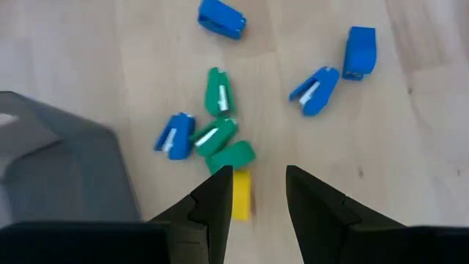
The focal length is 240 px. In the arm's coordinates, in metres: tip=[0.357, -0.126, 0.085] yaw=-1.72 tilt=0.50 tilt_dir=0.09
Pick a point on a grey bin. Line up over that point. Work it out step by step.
Grey bin: pixel (64, 180)
Spot straight below the gripper: (263, 172)
Error right in the image: about -0.186 m
Error up in the image: about -0.008 m
Image right, in the arm's axes = (cos(yaw), sin(yaw)) = (cos(-1.72), sin(-1.72)) = (-0.149, -0.989)
Image up, in the arm's axes = (-sin(yaw), cos(yaw)) = (0.989, -0.149)
Move = error right * image right + error up * image up = -0.186 * (-0.149, -0.989) + (-0.008) * (0.989, -0.149) = (0.020, 0.185) m
Goal = tip + move = (0.357, -0.126) + (0.020, 0.185) = (0.377, 0.059) m
Distance to move = sqrt(0.020^2 + 0.185^2) = 0.186 m
Lined up before moving (within 0.02 m)? 0.186 >= 0.02, so no
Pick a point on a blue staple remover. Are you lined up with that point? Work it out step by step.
Blue staple remover: pixel (173, 144)
Spot straight below the gripper: (263, 172)
Error right in the image: about -0.072 m
Error up in the image: about 0.023 m
Image right, in the arm's axes = (cos(yaw), sin(yaw)) = (cos(-1.72), sin(-1.72)) = (-0.149, -0.989)
Image up, in the arm's axes = (-sin(yaw), cos(yaw)) = (0.989, -0.149)
Move = error right * image right + error up * image up = -0.072 * (-0.149, -0.989) + 0.023 * (0.989, -0.149) = (0.033, 0.068) m
Goal = tip + move = (0.357, -0.126) + (0.033, 0.068) = (0.390, -0.058) m
Distance to move = sqrt(0.033^2 + 0.068^2) = 0.076 m
Lined up (within 0.02 m)? 0.076 >= 0.02, so no
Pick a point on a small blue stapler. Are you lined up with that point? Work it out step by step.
Small blue stapler: pixel (360, 51)
Spot straight below the gripper: (263, 172)
Error right in the image: about 0.075 m
Error up in the image: about 0.090 m
Image right, in the arm's axes = (cos(yaw), sin(yaw)) = (cos(-1.72), sin(-1.72)) = (-0.149, -0.989)
Image up, in the arm's axes = (-sin(yaw), cos(yaw)) = (0.989, -0.149)
Move = error right * image right + error up * image up = 0.075 * (-0.149, -0.989) + 0.090 * (0.989, -0.149) = (0.078, -0.088) m
Goal = tip + move = (0.357, -0.126) + (0.078, -0.088) = (0.435, -0.214) m
Distance to move = sqrt(0.078^2 + (-0.088)^2) = 0.118 m
Lined up (within 0.02 m)? 0.118 >= 0.02, so no
